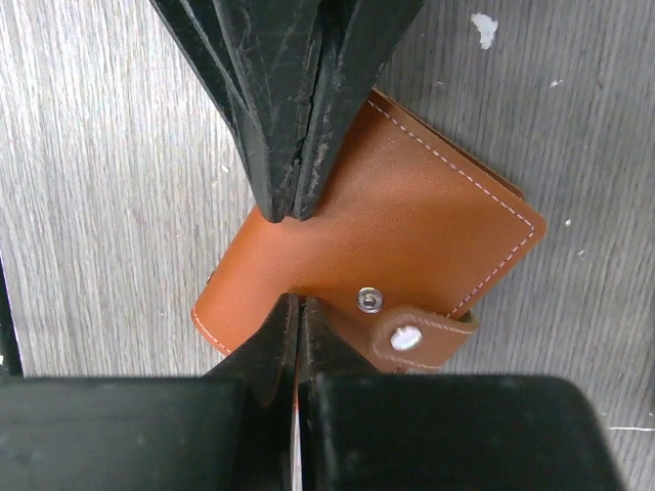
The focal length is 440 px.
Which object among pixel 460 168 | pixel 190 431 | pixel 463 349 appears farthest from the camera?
pixel 463 349

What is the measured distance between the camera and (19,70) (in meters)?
0.161

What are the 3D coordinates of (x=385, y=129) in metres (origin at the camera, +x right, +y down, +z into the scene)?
(0.016, -0.033, 0.127)

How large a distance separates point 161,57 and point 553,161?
0.136 m

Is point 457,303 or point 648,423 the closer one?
point 457,303

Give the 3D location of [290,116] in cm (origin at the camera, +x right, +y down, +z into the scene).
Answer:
(-0.8, -2.8, 9.4)

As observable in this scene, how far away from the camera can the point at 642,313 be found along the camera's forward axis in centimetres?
15.5

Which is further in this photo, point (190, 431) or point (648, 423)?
point (648, 423)

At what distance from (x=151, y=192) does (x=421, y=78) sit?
106 millimetres

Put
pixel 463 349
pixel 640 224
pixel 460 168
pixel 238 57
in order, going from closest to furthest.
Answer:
1. pixel 238 57
2. pixel 460 168
3. pixel 640 224
4. pixel 463 349

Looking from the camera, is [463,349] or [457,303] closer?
[457,303]

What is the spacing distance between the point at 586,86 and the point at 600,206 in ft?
0.125

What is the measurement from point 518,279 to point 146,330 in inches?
5.92

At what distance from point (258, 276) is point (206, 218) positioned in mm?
37

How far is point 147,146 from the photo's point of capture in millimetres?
163

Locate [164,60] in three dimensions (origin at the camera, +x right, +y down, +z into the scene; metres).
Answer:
(-0.057, -0.065, 0.153)

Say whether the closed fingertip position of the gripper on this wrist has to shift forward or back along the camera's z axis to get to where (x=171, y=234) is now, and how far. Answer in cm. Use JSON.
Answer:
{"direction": "forward", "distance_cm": 2.3}

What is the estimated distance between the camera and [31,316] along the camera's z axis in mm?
195

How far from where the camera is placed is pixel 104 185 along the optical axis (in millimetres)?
170

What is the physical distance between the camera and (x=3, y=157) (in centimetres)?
17.3

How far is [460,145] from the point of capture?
14.7cm

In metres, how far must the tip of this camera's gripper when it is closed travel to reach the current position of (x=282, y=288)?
0.007

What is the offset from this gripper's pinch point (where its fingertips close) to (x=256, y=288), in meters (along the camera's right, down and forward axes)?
(-0.014, -0.005, 0.001)

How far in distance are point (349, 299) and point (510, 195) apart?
56 millimetres

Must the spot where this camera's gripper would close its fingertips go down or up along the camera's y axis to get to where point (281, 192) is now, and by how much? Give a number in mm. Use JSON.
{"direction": "up", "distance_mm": 34}

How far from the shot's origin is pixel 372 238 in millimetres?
136

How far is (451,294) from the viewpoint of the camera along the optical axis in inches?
5.35
